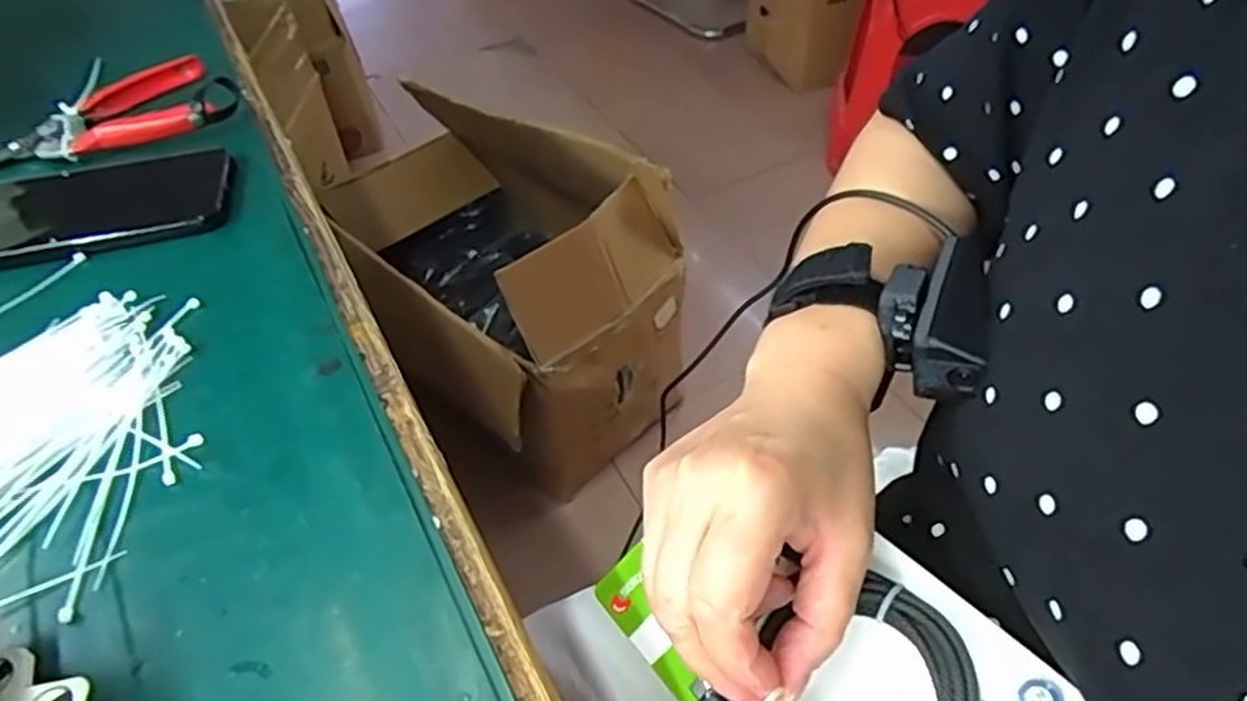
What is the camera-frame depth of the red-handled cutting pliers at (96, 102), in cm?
50.2
